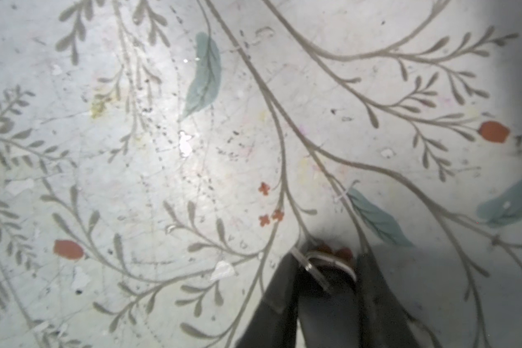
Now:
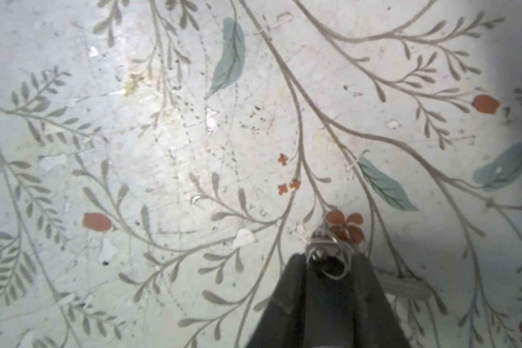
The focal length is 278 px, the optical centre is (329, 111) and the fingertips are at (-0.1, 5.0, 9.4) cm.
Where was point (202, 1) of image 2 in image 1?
[173, 14]
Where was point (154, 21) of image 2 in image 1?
[121, 36]
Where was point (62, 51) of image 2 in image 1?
[24, 69]
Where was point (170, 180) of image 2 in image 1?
[143, 208]
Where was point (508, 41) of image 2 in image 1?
out of view
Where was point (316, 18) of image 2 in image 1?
[300, 34]
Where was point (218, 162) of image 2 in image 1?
[193, 190]
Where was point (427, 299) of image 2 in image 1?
[423, 340]
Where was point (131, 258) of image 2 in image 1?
[105, 287]
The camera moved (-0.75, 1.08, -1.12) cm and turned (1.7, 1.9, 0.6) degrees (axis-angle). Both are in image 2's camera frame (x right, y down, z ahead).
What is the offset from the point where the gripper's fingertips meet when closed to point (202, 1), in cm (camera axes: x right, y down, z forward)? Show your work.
In image 1: (173, 14)
Lens distortion: small
Corrected for the turn = (173, 14) rotated by (-1.7, -1.9, -0.6) degrees = (161, 23)
Disparity in x = 161 − 202 = -41 px
Pixels from centre = 161 − 329 = -168 px
Depth = (focal length × move right − pixels from centre × move ahead) / disparity = (278 × (-0.75) − (-168) × (-1.12)) / (-41) = (-208.5 − 188.16) / (-41) = -396.66 / (-41) = 9.7 cm
Right of the camera ≈ -4.4 cm
Down from the camera ≈ -3.6 cm
From the fingertips = (right, down, depth) − fingertips = (-4.4, -3.6, 9.7) − (-0.1, 5.0, 9.4) = (-4.3, -8.6, 0.3) cm
Between the fingers? no
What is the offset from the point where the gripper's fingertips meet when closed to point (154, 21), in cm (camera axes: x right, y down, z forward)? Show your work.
In image 1: (121, 36)
Lens distortion: small
Corrected for the turn = (121, 36) rotated by (-1.7, -1.9, -0.6) degrees = (107, 45)
Disparity in x = 107 − 154 = -47 px
Pixels from centre = 107 − 329 = -222 px
Depth = (focal length × move right − pixels from centre × move ahead) / disparity = (278 × (-0.75) − (-222) × (-1.12)) / (-47) = (-208.5 − 248.64) / (-47) = -457.14 / (-47) = 9.7 cm
Right of the camera ≈ -6.1 cm
Down from the camera ≈ -2.9 cm
From the fingertips = (right, down, depth) − fingertips = (-6.1, -2.9, 9.7) − (-0.1, 5.0, 9.4) = (-6.0, -7.9, 0.3) cm
Between the fingers? no
